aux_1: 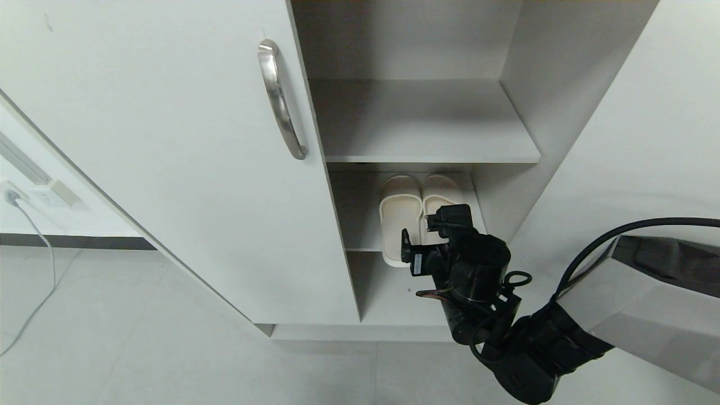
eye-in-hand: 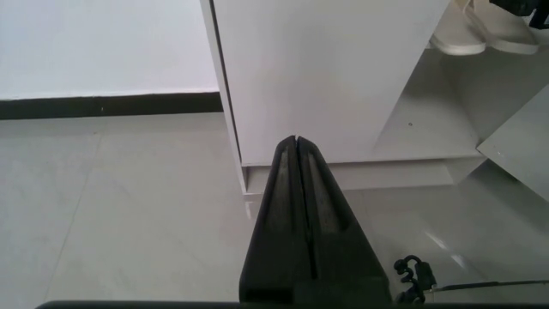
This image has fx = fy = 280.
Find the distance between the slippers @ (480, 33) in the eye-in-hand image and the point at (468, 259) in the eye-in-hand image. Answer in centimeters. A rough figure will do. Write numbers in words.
Forty-seven centimetres
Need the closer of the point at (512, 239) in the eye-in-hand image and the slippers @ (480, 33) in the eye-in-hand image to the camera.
The slippers @ (480, 33) in the eye-in-hand image
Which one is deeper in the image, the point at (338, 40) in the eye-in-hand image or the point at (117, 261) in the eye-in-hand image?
The point at (117, 261) in the eye-in-hand image
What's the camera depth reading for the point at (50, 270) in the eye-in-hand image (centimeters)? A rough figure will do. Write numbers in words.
Fifty-eight centimetres
